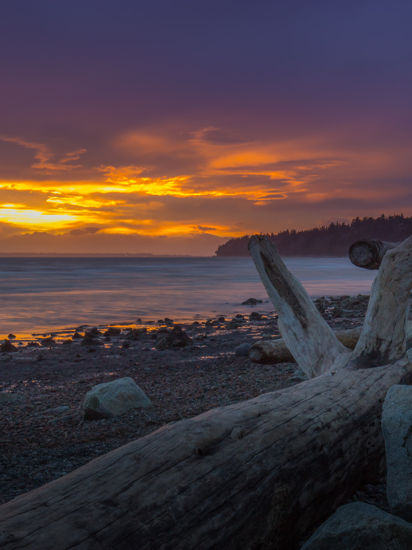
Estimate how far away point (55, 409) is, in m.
5.82
